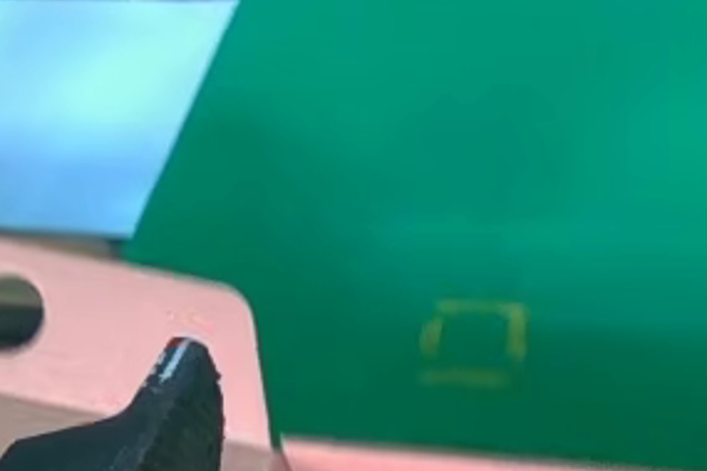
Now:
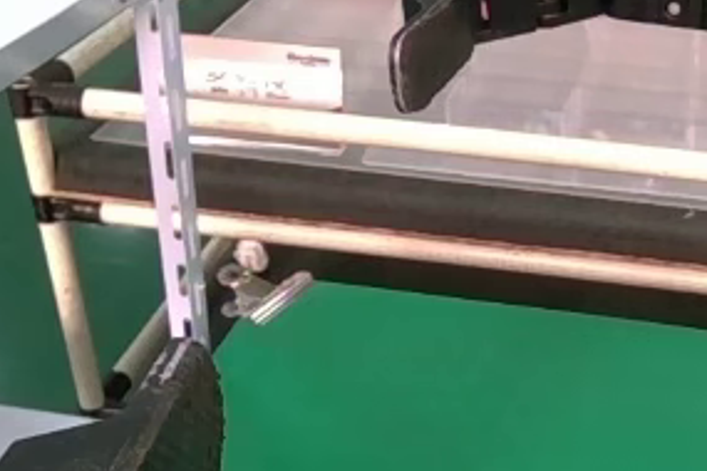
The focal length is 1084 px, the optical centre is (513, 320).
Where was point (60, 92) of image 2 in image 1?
out of view
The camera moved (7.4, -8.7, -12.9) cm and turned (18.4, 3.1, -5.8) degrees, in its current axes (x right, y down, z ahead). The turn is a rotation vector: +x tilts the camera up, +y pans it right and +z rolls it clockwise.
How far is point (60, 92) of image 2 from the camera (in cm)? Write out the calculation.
Match in image 1: out of view, so can't triangulate
Depth ≈ 103.9 cm
